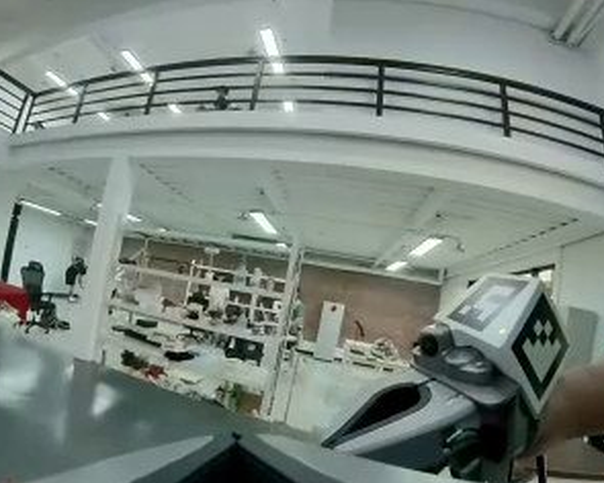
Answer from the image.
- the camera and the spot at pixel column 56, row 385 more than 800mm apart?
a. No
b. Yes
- b
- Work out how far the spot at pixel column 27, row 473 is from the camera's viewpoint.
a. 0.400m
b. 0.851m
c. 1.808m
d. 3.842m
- b
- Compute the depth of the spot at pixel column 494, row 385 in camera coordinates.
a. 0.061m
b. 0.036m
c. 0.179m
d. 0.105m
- c
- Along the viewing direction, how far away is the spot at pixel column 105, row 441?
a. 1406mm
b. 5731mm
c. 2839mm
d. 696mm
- a
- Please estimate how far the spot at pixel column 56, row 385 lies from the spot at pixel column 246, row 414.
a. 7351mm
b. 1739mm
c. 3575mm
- b
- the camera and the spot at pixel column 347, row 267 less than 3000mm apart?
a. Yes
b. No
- b
